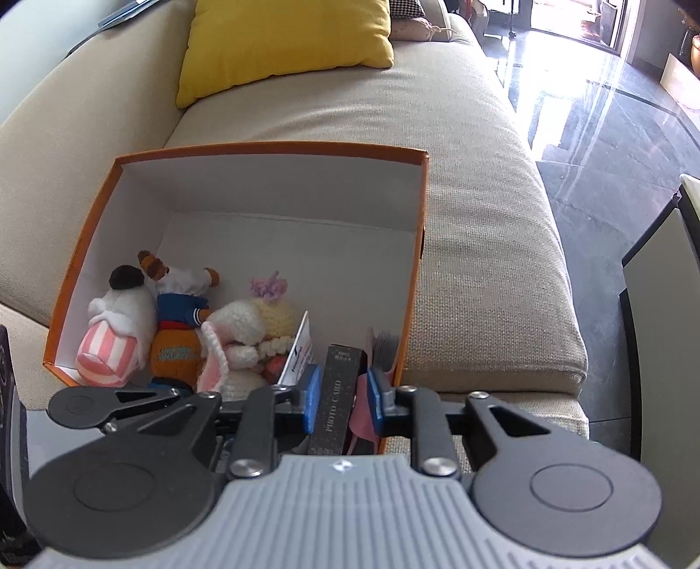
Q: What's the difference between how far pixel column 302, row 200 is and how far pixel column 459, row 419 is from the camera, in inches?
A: 8.0 inches
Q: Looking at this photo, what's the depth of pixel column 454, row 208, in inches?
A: 13.0 inches
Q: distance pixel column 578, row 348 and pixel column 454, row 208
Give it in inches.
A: 8.0 inches
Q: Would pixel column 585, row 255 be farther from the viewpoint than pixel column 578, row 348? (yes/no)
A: Yes
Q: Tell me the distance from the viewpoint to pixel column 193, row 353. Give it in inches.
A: 10.0 inches
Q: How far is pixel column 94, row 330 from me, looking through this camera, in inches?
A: 8.5 inches
